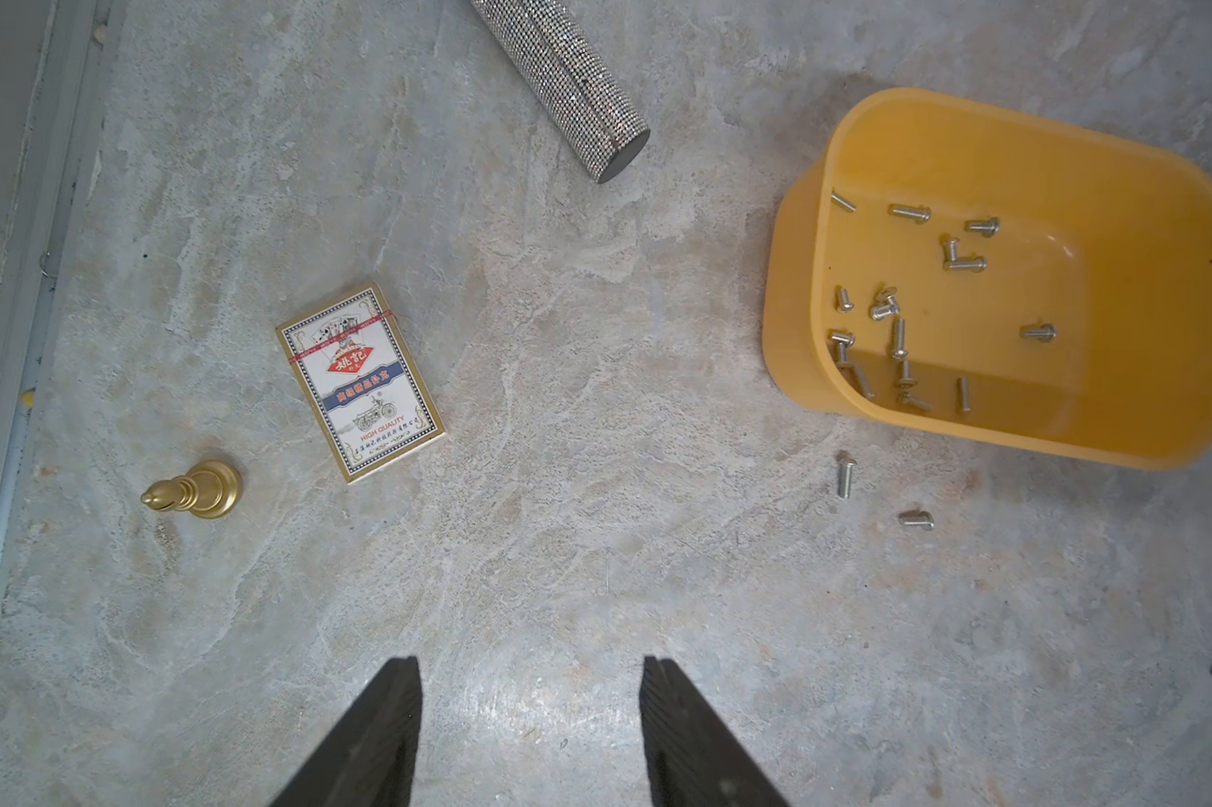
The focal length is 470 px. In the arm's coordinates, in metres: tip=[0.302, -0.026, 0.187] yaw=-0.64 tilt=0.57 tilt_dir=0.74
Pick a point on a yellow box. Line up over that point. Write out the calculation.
Yellow box: pixel (1038, 173)
Where the gripper would land: (503, 526)
Error right in the image: about 0.303 m
Error up in the image: about 0.189 m
Image right, in the arm's axes = (cos(yaw), sin(yaw)) = (cos(-0.64), sin(-0.64)) = (0.802, -0.597)
Image up, in the arm's axes = (-sin(yaw), cos(yaw)) = (0.597, 0.802)
Move = error right * image right + error up * image up = 0.303 * (0.802, -0.597) + 0.189 * (0.597, 0.802) = (0.356, -0.029) m
Target = tip + move = (0.302, -0.026) + (0.356, -0.029) = (0.658, -0.055) m
Distance to move = sqrt(0.356^2 + (-0.029)^2) = 0.357 m
Lined up before the move (within 0.02 m)? 0.357 >= 0.02, so no
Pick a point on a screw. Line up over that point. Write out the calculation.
Screw: pixel (917, 213)
Where the gripper would land: (503, 526)
Error right in the image: about 0.259 m
Error up in the image: about 0.179 m
Image right, in the arm's axes = (cos(yaw), sin(yaw)) = (cos(-0.64), sin(-0.64)) = (0.802, -0.597)
Image up, in the arm's axes = (-sin(yaw), cos(yaw)) = (0.597, 0.802)
Move = error right * image right + error up * image up = 0.259 * (0.802, -0.597) + 0.179 * (0.597, 0.802) = (0.315, -0.011) m
Target = tip + move = (0.302, -0.026) + (0.315, -0.011) = (0.617, -0.037) m
Distance to move = sqrt(0.315^2 + (-0.011)^2) = 0.315 m
Lined up before the move (within 0.02 m)? 0.315 >= 0.02, so no
